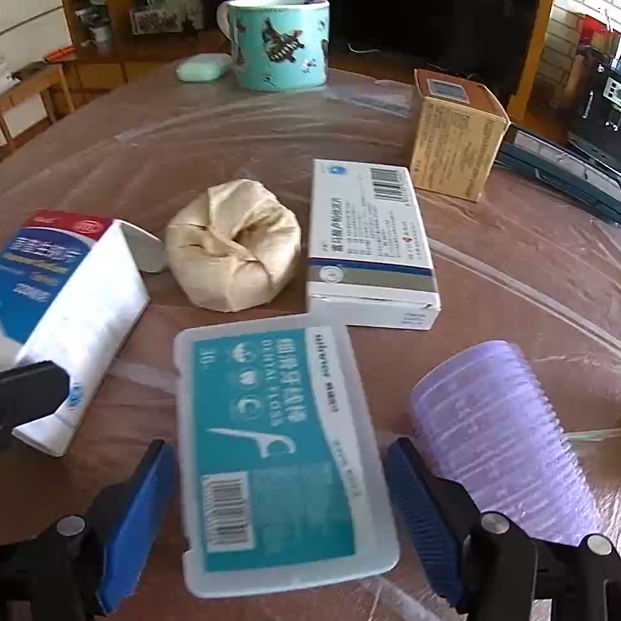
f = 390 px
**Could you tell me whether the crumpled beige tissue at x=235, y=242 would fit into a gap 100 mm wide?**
Yes.

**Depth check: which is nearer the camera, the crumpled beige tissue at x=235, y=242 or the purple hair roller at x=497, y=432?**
The purple hair roller.

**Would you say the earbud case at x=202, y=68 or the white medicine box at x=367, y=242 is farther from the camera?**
The earbud case.

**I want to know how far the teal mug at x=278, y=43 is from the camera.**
23.2 cm.

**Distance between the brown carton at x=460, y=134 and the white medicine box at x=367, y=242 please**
9.0 cm.

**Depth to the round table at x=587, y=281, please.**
16.4 cm.

